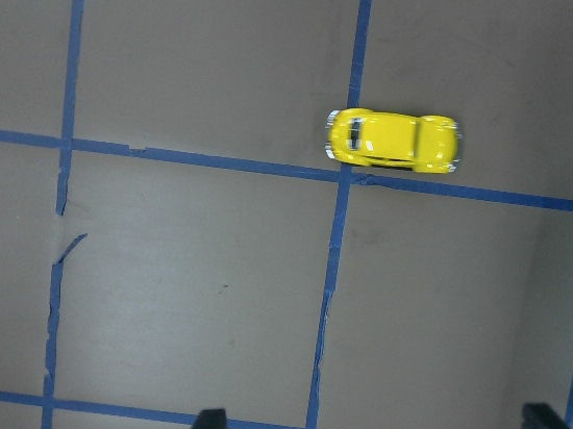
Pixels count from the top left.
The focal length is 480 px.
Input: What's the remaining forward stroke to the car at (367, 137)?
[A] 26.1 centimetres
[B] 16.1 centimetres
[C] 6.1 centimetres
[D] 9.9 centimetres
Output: [A] 26.1 centimetres
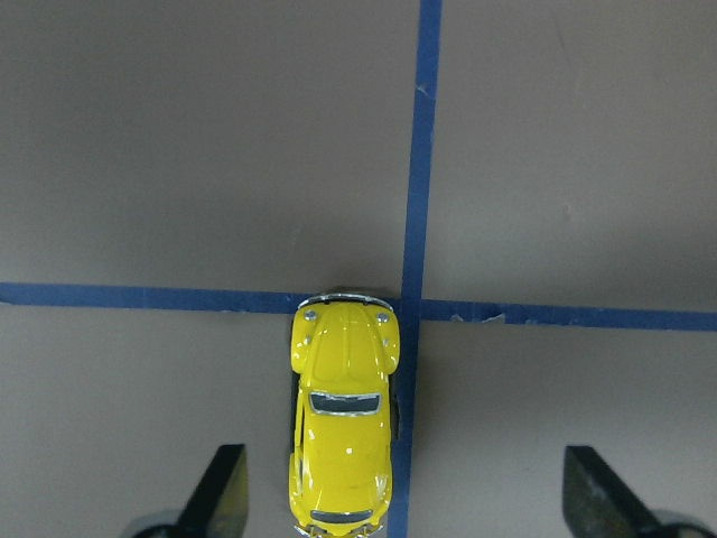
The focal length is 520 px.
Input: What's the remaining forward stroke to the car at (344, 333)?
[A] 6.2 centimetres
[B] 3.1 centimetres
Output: [A] 6.2 centimetres
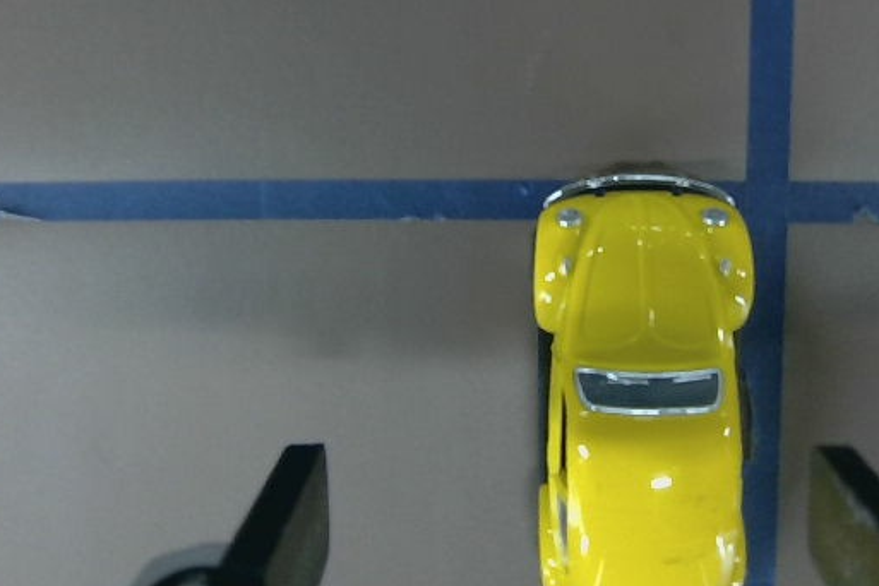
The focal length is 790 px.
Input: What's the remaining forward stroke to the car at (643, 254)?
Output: 1.3 centimetres
